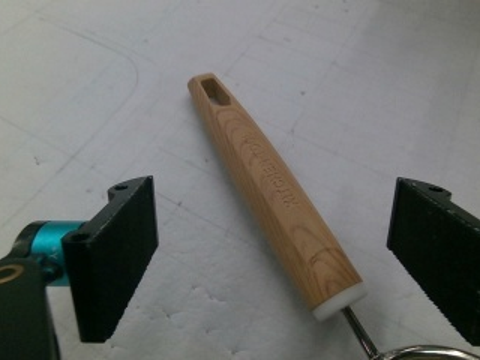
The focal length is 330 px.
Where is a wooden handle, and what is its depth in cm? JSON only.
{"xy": [311, 255], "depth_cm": 11.0}
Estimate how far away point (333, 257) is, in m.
0.110
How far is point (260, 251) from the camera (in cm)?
13.0
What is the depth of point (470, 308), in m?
0.070
